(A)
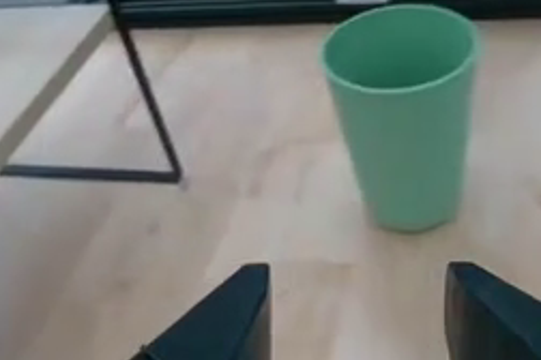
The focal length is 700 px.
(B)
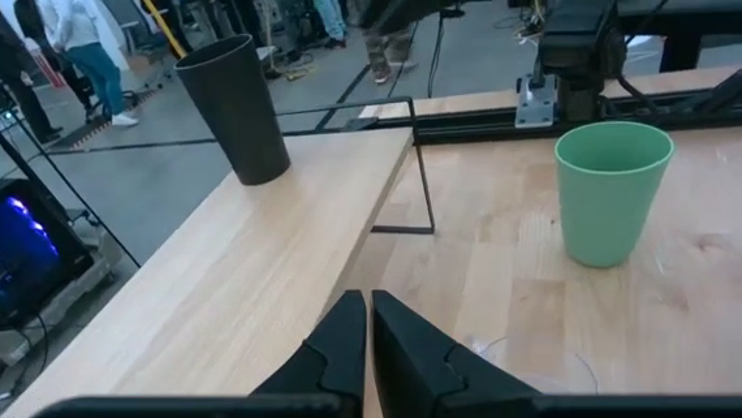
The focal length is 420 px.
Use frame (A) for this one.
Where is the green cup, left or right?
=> Right.
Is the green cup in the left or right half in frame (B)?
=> Right.
